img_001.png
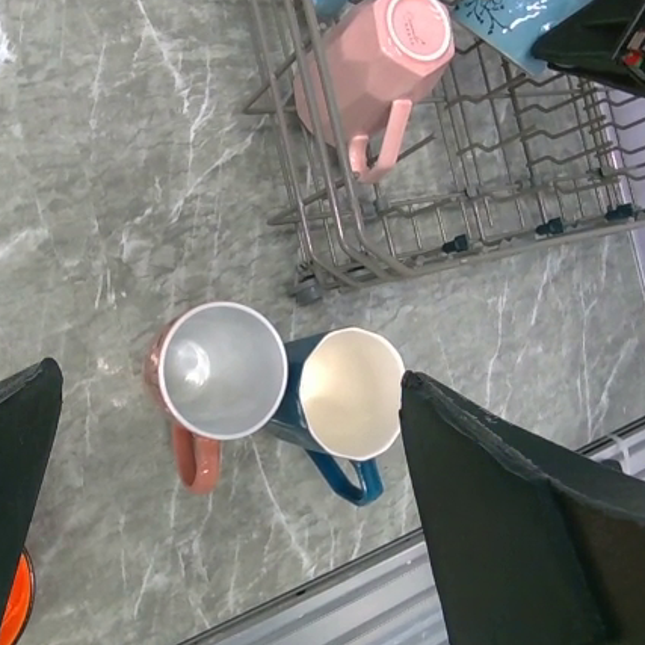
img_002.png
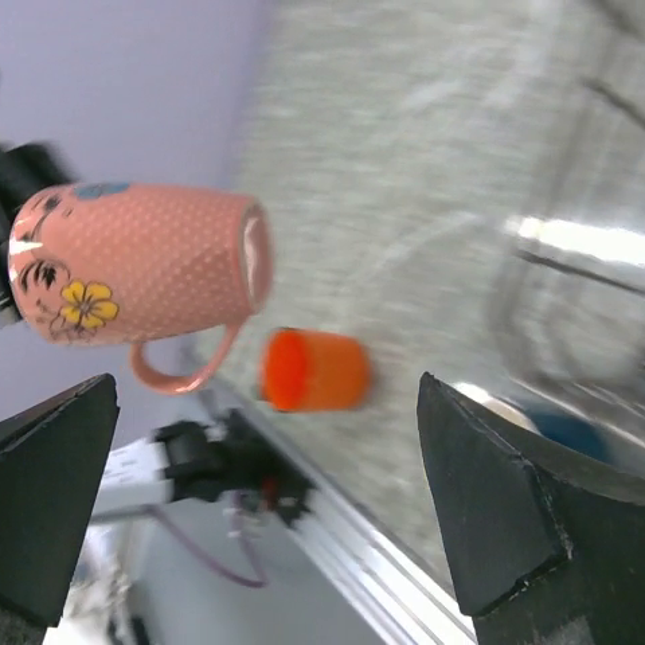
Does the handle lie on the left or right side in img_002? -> Left
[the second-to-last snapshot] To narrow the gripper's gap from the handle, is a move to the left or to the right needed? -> Left
